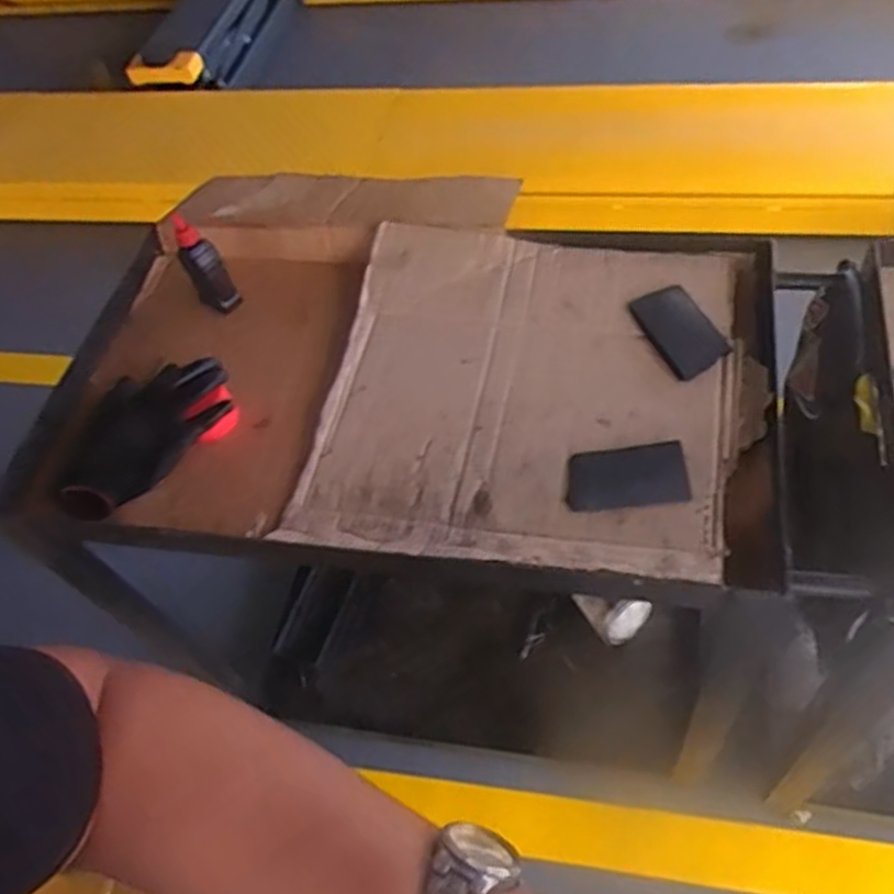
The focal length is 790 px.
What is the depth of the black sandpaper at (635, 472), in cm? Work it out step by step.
Endpoints: (566, 486), (688, 471)
Physical size ≈ 12.4 cm
Size in the image = sqrt((688 - 566)^2 + (486 - 471)^2) = 123 px
Depth = focal length * physical size / size in the image = 790 * 12.4 / 123 = 79.6 cm
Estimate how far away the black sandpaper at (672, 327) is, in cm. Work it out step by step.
Endpoints: (650, 292), (710, 369)
Physical size ≈ 11.0 cm
Size in the image = sqrt((710 - 650)^2 + (369 - 292)^2) = 98 px
Depth = focal length * physical size / size in the image = 790 * 11.0 / 98 = 88.7 cm
